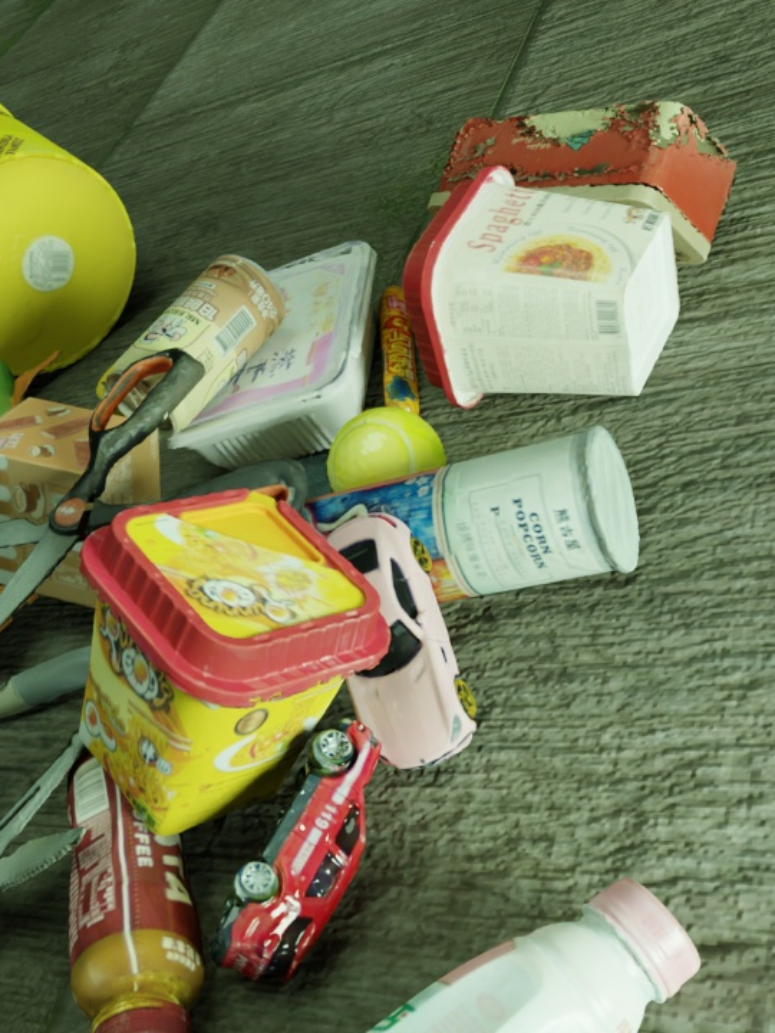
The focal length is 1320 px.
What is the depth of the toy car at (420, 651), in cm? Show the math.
Endpoints: (348, 511), (436, 763)
Physical size ≈ 12.4 cm
Apparent size = √((436 − 348)² + (763 − 511)²) = 267 px
Depth = focal length × physical size ÷ apparent size = 1320 × 12.4 ÷ 267 = 61.3 cm
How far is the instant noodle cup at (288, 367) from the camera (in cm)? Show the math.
Endpoints: (365, 242), (233, 468)
Physical size ≈ 17.3 cm
Apparent size = √((365 − 233)² + (468 − 242)²) = 262 px
Depth = focal length × physical size ÷ apparent size = 1320 × 17.3 ÷ 262 = 87.2 cm
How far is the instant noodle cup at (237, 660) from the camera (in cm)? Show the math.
Endpoints: (92, 754), (333, 548)
Physical size ≈ 14.3 cm
Apparent size = √((333 − 92)² + (754 − 548)²) = 317 px
Depth = focal length × physical size ÷ apparent size = 1320 × 14.3 ÷ 317 = 59.5 cm
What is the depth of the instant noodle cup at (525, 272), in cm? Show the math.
Endpoints: (403, 286), (678, 286)
Physical size ≈ 15.6 cm
Apparent size = 678 − 403 = 275 px
Depth = focal length × physical size ÷ apparent size = 1320 × 15.6 ÷ 275 = 74.9 cm
